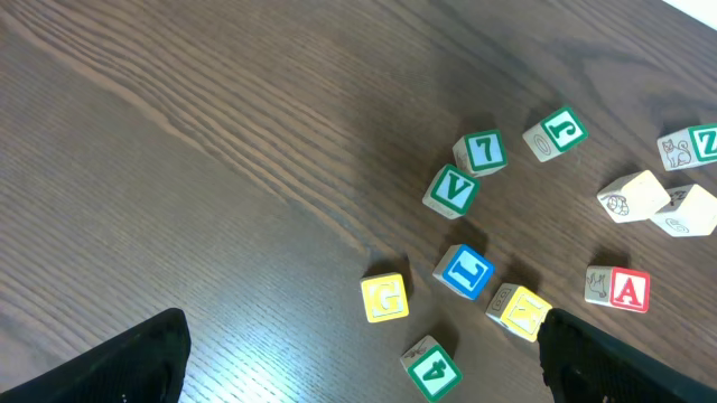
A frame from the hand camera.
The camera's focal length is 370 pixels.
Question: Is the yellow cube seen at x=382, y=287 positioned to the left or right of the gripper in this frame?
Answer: right

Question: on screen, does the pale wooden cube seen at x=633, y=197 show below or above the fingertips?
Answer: above

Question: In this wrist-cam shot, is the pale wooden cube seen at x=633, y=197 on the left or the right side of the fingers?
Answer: right

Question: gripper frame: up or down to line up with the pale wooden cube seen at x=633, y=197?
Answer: down

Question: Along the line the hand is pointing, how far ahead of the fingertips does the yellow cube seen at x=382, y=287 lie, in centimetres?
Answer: 13.8

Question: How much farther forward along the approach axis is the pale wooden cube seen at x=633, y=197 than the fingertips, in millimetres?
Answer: 183

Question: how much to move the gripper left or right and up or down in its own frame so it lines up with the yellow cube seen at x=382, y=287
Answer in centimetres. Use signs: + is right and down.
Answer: 1.6, 9.8

